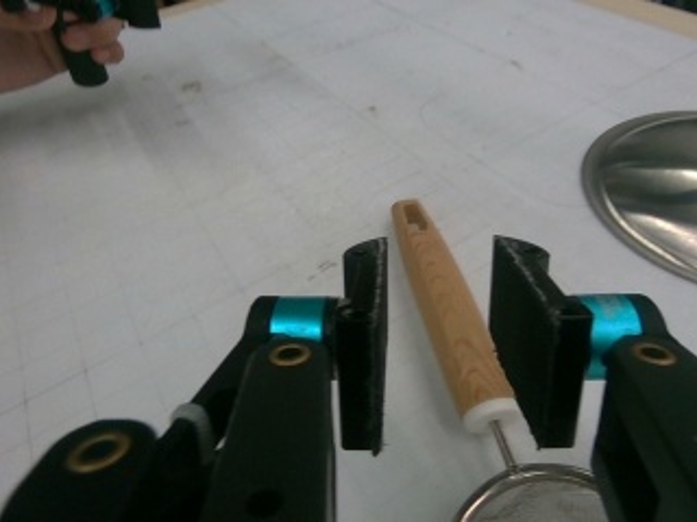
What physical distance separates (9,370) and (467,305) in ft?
0.65

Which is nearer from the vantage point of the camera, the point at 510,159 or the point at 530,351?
the point at 530,351

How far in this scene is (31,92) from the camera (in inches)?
16.66

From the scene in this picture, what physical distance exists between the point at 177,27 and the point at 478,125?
34.8 centimetres

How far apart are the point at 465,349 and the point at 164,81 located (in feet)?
1.17

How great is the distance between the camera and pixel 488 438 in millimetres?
164

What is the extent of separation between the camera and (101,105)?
0.39m

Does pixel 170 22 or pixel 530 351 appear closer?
pixel 530 351

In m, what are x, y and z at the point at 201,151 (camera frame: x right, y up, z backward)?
(-0.096, 0.073, -0.322)

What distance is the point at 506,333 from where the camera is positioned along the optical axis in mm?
90

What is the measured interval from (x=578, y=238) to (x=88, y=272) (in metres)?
0.25

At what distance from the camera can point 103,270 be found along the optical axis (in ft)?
0.84

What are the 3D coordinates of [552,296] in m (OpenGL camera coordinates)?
(0.033, -0.006, -0.074)

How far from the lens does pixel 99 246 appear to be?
269 millimetres

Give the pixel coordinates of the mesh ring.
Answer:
(523,499)

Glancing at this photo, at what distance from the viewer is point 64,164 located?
0.33 meters

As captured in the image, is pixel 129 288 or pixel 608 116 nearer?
pixel 129 288

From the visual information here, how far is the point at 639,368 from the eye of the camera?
0.06 metres
